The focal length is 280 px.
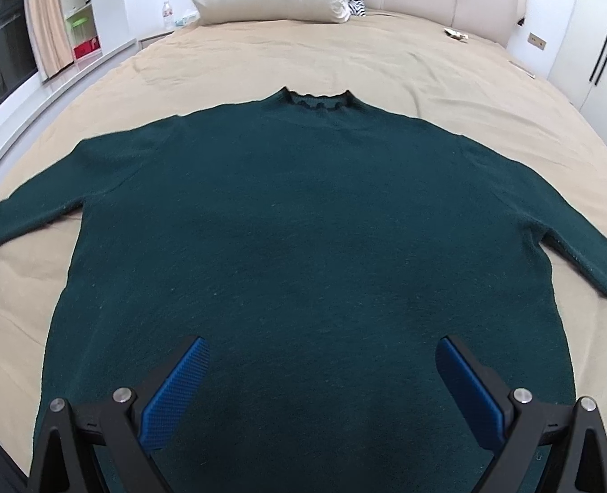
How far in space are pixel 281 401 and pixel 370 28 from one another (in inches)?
45.46

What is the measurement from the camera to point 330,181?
245 mm

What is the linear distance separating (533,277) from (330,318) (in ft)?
0.632

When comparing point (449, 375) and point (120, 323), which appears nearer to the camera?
point (449, 375)

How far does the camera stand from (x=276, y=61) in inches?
18.99

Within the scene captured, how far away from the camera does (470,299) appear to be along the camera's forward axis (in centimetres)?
17.8

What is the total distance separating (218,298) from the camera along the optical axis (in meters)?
0.183

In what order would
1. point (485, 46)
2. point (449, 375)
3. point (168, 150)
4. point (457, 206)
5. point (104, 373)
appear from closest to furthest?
point (449, 375) < point (104, 373) < point (457, 206) < point (168, 150) < point (485, 46)

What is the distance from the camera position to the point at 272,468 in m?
0.121

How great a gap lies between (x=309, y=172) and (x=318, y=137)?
0.061 metres

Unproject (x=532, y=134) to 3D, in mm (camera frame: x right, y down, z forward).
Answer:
(433, -222, 358)

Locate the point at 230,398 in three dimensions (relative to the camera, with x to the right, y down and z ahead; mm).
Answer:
(-46, 91, 145)

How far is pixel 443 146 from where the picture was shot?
0.285 metres

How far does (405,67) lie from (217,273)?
1.957 feet

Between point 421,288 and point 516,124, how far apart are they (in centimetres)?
46.0

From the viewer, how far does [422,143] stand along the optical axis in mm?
284

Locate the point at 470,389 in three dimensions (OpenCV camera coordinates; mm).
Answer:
(56, 48, 71)

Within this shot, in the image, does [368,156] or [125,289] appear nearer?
[125,289]

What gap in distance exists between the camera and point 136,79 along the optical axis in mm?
482

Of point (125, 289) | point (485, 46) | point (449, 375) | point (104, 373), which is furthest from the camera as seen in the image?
point (485, 46)

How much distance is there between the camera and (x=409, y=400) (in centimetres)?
14.2

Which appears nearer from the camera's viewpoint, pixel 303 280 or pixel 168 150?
pixel 303 280

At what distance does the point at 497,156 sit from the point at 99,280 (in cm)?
46.5
